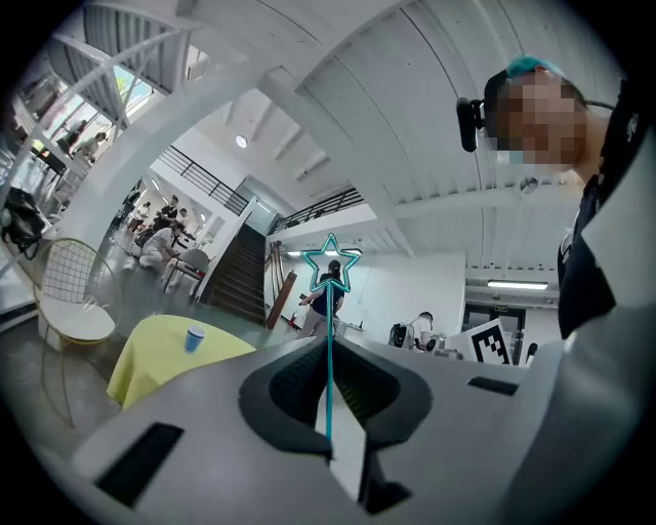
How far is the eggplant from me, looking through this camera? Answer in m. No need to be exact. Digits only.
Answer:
not in frame
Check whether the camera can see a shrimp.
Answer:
no
